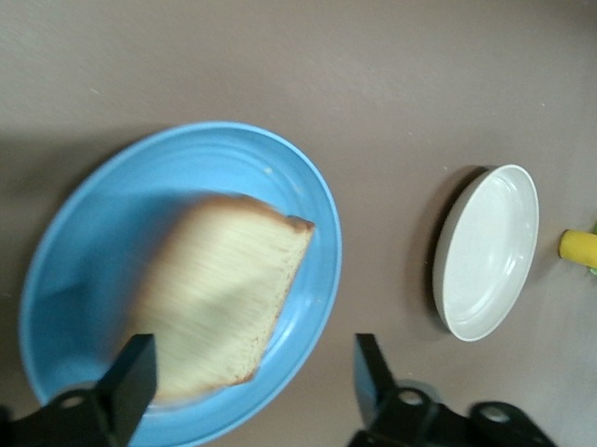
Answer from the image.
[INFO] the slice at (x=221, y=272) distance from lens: 21 cm
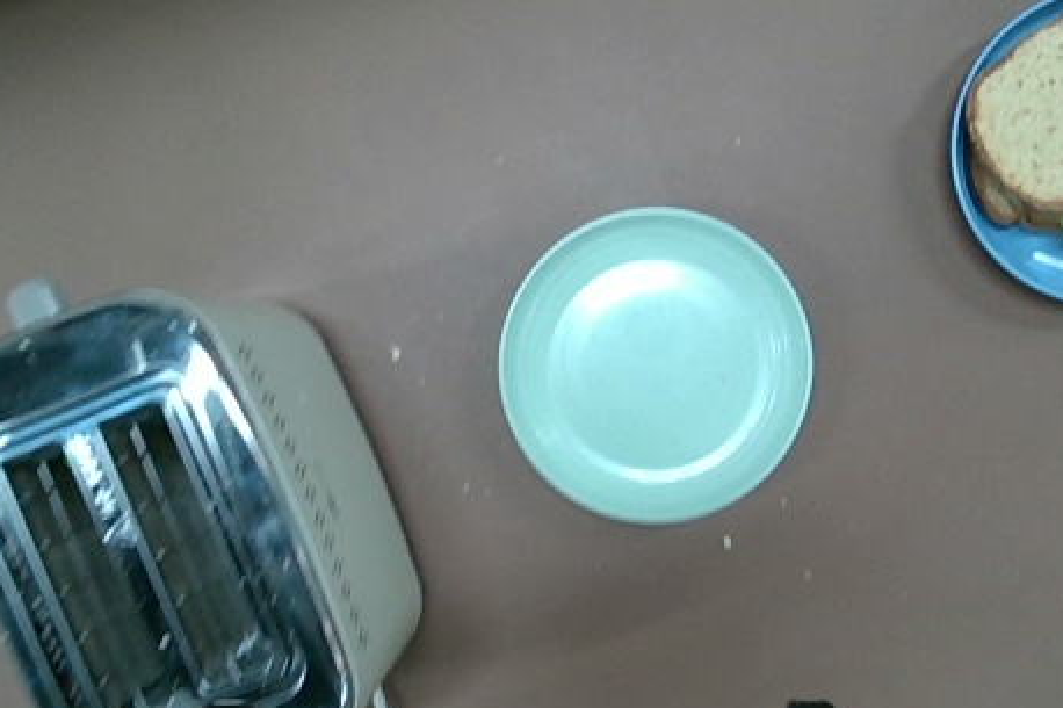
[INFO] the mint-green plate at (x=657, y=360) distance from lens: 59 cm
